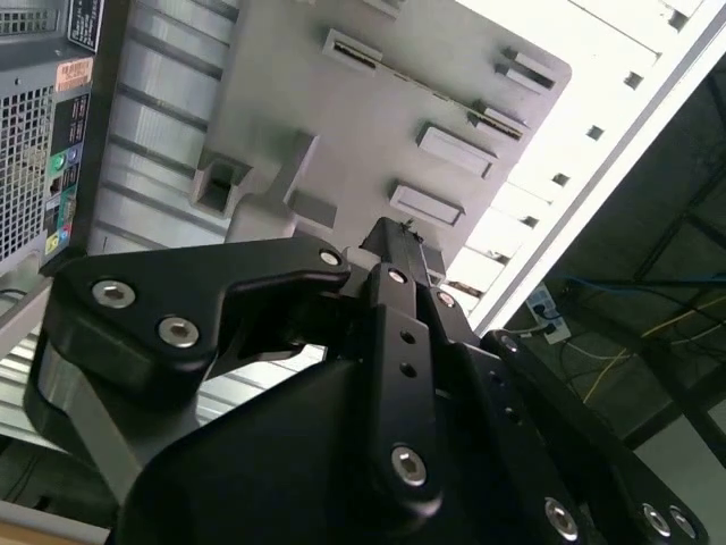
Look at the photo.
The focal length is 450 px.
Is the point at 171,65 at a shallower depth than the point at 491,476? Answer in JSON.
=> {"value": false}
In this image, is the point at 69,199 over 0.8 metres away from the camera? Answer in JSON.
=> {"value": false}
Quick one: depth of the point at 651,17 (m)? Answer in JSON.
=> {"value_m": 0.288}
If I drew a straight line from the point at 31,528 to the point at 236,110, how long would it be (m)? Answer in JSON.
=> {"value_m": 1.045}
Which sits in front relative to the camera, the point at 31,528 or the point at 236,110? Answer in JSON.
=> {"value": "point at 236,110"}
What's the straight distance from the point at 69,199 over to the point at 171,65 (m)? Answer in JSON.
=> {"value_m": 0.126}
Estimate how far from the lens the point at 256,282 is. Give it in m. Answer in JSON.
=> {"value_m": 0.093}
